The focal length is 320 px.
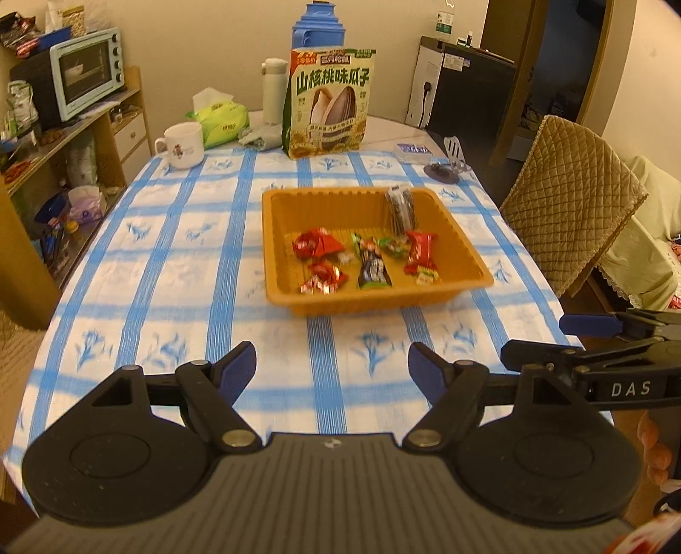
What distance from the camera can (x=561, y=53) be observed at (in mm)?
2504

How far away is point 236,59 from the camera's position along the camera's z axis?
1.08 meters

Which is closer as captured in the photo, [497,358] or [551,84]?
[497,358]

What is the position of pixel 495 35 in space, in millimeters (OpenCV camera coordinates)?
(1344, -1929, 1822)

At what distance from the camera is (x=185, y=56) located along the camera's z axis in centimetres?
102.9

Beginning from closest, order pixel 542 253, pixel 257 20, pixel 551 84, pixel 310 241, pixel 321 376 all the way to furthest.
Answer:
1. pixel 321 376
2. pixel 310 241
3. pixel 542 253
4. pixel 257 20
5. pixel 551 84

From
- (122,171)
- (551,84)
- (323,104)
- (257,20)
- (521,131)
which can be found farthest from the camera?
(551,84)

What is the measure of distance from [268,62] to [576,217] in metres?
0.97

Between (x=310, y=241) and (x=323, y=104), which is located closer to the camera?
(x=310, y=241)

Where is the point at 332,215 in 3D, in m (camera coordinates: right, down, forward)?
(0.000, -0.084, 0.485)

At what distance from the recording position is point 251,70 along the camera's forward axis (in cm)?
112.6

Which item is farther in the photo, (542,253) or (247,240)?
(542,253)

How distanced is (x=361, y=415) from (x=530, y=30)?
298.7 cm

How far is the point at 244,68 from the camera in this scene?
111.7 centimetres

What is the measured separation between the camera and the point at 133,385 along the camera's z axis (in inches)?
2.92

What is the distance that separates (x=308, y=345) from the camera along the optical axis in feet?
1.16

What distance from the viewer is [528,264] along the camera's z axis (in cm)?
49.6

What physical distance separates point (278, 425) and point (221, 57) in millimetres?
1373

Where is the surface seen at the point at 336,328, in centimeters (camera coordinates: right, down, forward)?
(0.4, 7.0, 37.3)

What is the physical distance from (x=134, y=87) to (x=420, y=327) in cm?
150.0

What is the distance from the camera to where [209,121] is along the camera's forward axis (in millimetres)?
653

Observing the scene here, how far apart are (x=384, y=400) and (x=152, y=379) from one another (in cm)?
27.6

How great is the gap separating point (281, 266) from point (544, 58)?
14.312 feet
